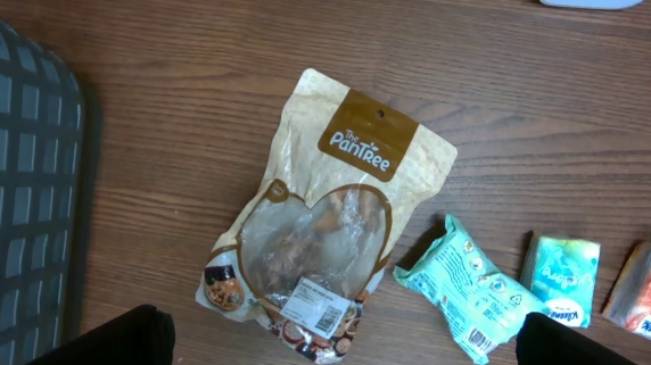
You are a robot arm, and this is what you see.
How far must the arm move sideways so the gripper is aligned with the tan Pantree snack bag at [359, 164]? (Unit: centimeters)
right by 1.5 centimeters
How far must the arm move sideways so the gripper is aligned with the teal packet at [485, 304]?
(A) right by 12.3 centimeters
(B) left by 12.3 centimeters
A
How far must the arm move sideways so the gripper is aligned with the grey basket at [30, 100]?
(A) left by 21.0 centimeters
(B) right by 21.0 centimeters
A
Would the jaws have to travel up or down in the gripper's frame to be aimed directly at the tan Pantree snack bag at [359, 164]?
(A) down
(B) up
A
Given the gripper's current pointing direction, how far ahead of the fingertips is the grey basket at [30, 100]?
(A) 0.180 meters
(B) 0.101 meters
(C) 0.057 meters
A
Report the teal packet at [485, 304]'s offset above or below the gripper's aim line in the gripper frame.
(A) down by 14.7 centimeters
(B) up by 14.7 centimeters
A
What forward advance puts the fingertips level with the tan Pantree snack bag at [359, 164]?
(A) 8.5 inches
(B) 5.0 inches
A
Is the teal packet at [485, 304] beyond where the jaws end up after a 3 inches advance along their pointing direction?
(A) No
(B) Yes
B
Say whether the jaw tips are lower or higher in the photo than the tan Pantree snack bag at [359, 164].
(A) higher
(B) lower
B
